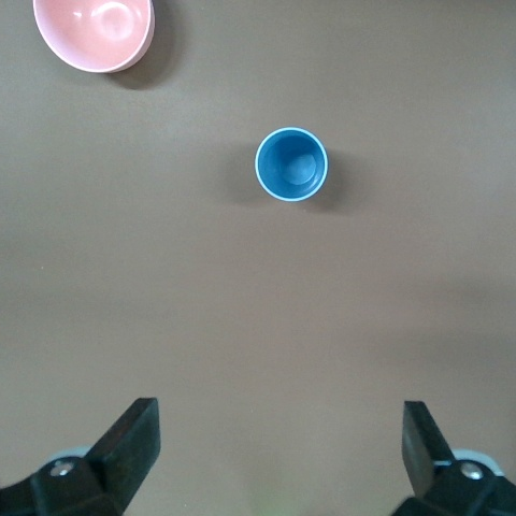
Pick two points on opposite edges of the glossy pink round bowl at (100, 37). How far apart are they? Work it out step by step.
Physical size ≈ 12.5 cm
Edge pixels: (43, 36), (152, 36)
Size in pixels = 152 − 43 = 109 px
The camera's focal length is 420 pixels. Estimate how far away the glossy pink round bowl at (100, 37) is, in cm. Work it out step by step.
Depth = focal length × physical size ÷ size in pixels = 420 × 12.5 ÷ 109 = 48.2 cm
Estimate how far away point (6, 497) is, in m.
0.102
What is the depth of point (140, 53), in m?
0.489
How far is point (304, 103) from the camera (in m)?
0.535
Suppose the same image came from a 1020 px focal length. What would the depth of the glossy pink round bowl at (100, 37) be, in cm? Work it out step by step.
Depth = focal length × physical size ÷ size in pixels = 1020 × 12.5 ÷ 109 = 117.0 cm
